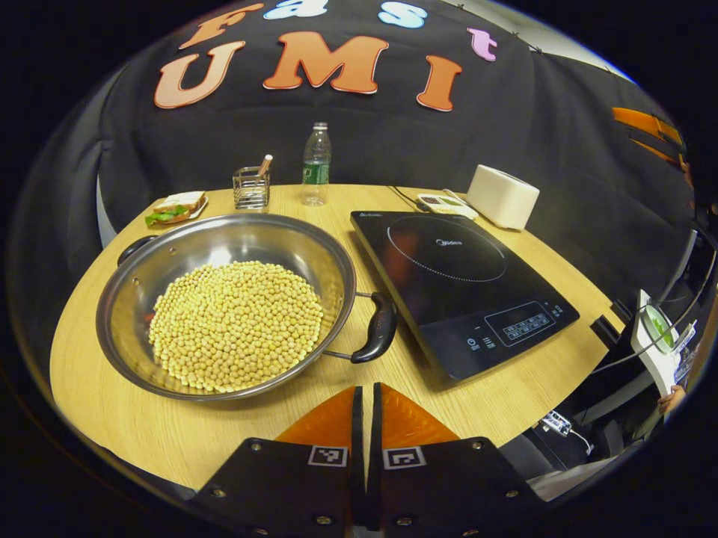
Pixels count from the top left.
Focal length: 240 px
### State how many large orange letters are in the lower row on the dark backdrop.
There are three large orange letters in the lower row.

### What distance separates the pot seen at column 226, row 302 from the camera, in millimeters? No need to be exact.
243 millimetres

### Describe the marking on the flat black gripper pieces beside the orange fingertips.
Black-and-white square tags

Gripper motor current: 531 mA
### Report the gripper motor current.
The gripper motor current is 531 mA.

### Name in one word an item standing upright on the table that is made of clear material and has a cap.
Bottle

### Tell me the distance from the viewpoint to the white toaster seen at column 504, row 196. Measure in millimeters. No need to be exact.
512 millimetres

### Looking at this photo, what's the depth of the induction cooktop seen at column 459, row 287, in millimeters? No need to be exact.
263 millimetres

